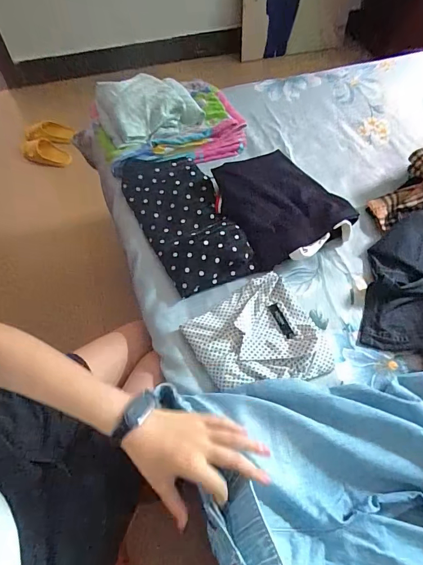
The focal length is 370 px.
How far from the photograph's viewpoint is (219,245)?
685 millimetres

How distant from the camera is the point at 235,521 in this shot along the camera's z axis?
1.232 feet

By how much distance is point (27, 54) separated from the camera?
1872 mm

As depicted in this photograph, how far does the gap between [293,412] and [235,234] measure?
0.335 meters

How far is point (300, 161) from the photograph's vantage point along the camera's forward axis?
2.792ft

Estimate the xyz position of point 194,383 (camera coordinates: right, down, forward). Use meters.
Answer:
(-0.028, 0.163, 0.596)

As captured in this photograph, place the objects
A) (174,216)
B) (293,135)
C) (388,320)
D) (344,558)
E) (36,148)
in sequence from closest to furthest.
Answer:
(344,558) < (388,320) < (174,216) < (293,135) < (36,148)

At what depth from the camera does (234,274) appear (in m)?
0.689

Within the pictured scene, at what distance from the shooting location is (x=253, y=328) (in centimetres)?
61.6

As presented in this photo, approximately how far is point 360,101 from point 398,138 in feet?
0.511

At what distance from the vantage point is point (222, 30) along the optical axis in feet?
6.162

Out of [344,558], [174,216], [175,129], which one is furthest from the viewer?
[175,129]

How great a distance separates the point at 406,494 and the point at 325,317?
28.1 centimetres

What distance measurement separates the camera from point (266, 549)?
1.117 feet

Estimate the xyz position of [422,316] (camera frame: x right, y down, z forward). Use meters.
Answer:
(0.373, 0.059, 0.650)

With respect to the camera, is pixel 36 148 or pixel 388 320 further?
pixel 36 148

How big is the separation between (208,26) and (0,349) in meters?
2.001

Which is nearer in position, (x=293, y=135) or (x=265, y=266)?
(x=265, y=266)

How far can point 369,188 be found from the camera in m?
0.835

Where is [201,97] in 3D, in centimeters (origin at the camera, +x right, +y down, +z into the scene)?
(-2.6, -45.8, 90.6)

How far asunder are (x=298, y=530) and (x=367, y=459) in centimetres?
13.4

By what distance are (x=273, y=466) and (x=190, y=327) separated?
0.248 meters
